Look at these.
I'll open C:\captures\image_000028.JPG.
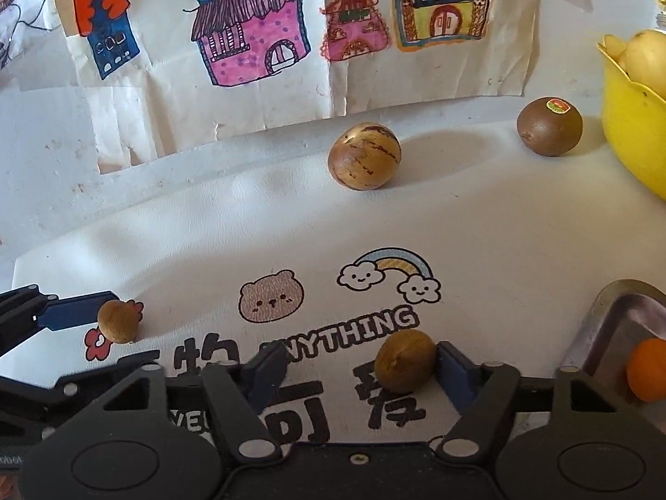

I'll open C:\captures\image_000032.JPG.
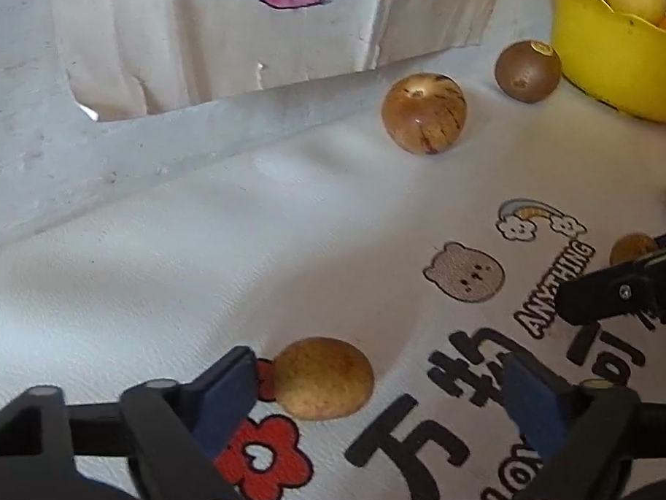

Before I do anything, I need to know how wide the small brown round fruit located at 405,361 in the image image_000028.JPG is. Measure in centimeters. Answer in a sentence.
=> For the small brown round fruit located at 405,361 in the image image_000028.JPG, the width is 2.6 cm.
